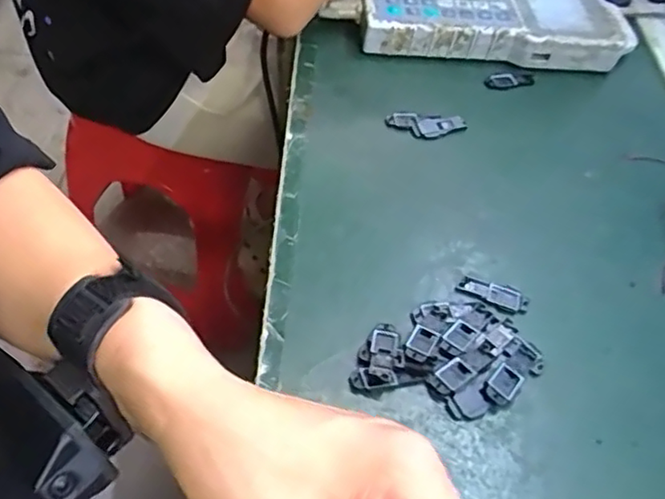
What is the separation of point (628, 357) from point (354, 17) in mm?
321

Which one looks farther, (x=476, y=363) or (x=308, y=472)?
(x=476, y=363)

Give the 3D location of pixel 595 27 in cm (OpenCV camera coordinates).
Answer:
(20.5, -17.6, 51.3)

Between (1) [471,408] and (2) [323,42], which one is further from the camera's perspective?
(2) [323,42]

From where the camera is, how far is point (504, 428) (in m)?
0.328

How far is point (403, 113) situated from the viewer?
458 millimetres

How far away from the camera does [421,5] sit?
501 millimetres

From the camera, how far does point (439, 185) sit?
17.32 inches

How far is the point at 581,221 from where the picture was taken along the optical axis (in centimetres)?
41.9

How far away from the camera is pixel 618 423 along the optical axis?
0.341 m

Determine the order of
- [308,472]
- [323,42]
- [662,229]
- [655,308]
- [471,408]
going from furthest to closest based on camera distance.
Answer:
1. [323,42]
2. [662,229]
3. [655,308]
4. [471,408]
5. [308,472]

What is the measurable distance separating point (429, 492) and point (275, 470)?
1.88 inches

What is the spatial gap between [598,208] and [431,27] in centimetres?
18.3

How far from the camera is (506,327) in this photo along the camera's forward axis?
360 mm

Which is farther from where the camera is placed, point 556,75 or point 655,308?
point 556,75

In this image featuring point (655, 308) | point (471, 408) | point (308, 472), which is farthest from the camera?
point (655, 308)

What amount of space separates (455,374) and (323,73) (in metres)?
0.263

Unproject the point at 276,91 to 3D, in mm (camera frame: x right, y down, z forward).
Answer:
(-57, -159, 614)

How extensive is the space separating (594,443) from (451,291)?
0.104 meters

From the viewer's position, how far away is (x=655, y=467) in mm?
331

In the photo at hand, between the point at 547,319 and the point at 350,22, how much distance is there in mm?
284

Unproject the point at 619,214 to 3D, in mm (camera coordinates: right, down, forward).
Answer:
(184, -24, 430)

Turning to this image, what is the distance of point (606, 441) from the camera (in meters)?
0.333
